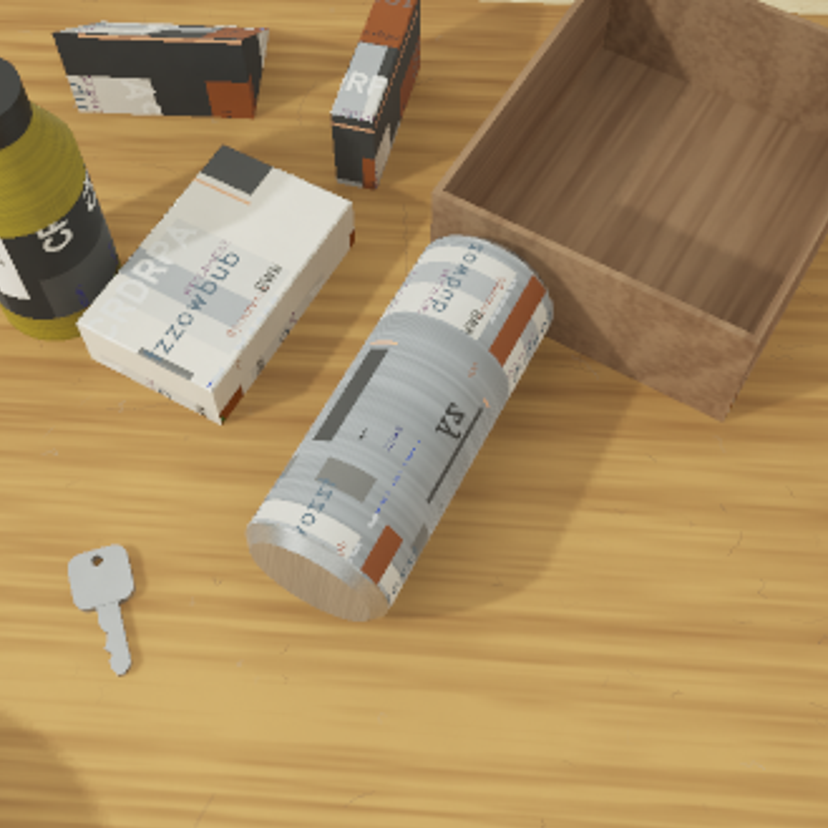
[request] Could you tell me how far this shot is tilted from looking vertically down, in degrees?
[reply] 29 degrees
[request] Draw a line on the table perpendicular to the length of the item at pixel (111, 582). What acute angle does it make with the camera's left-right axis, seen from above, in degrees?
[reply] 17 degrees
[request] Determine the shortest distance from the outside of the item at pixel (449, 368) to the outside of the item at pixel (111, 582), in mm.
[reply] 46 millimeters
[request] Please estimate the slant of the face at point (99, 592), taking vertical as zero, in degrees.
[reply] 89 degrees
